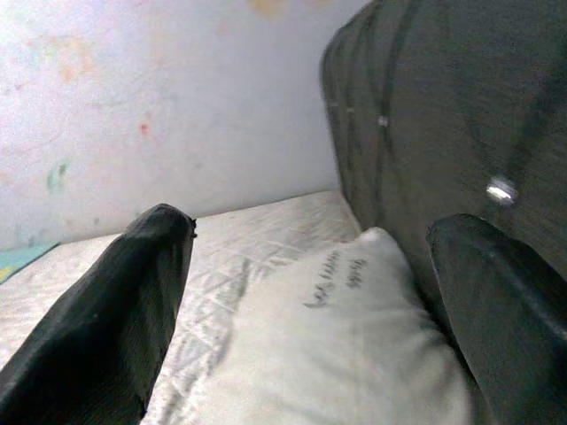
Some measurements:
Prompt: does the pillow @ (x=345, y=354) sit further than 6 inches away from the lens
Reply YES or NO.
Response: YES

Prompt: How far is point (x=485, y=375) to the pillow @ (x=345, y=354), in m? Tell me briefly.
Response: The 3D distance between point (x=485, y=375) and the pillow @ (x=345, y=354) comes to 0.317 meters.

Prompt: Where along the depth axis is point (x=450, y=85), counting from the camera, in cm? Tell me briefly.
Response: The depth of point (x=450, y=85) is 30.6 centimeters.

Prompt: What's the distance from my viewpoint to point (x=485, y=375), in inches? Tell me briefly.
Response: From the lens, point (x=485, y=375) is about 3.1 inches away.

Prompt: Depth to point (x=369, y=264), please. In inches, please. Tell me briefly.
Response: From the viewpoint of this photo, point (x=369, y=264) is 21.4 inches away.

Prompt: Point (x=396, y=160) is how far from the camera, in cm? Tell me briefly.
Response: Point (x=396, y=160) is at a depth of 50.9 centimeters.

